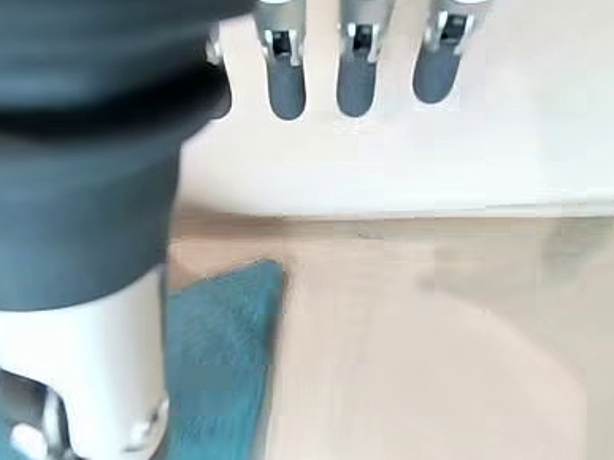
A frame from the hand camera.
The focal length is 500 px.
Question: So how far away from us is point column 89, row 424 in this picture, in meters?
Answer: approx. 0.065m

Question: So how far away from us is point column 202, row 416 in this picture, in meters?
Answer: approx. 0.263m

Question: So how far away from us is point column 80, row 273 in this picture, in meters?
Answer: approx. 0.055m

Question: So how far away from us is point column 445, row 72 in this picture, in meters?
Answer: approx. 0.163m

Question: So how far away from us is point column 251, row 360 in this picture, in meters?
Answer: approx. 0.282m

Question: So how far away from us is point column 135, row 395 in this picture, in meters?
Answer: approx. 0.068m

